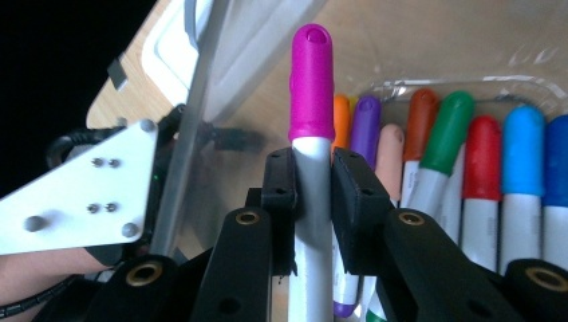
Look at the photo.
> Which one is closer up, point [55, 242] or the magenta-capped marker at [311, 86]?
magenta-capped marker at [311, 86]
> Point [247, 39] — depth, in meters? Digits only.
0.281
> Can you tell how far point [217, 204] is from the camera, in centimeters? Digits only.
25.7
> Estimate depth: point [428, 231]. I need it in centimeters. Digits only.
6.7
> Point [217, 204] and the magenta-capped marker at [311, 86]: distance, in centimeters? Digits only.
18.2
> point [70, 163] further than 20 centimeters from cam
No.
